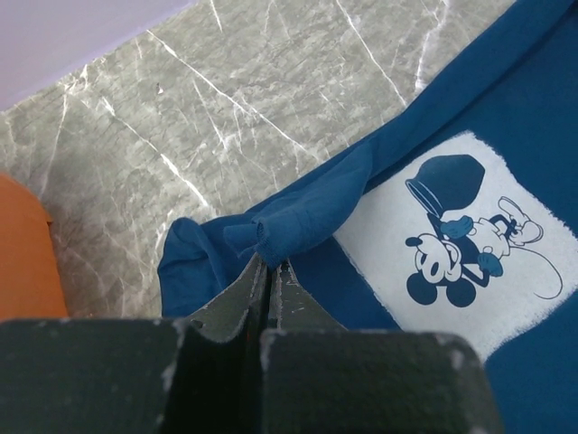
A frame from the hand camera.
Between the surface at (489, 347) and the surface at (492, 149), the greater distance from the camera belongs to the surface at (492, 149).
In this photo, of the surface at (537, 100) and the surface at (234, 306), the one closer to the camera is the surface at (234, 306).
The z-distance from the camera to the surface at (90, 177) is 36.8 cm.
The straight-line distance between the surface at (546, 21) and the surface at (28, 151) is 57.6 cm.
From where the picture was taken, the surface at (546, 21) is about 37.3 cm away.
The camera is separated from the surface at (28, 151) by 38.2 cm.
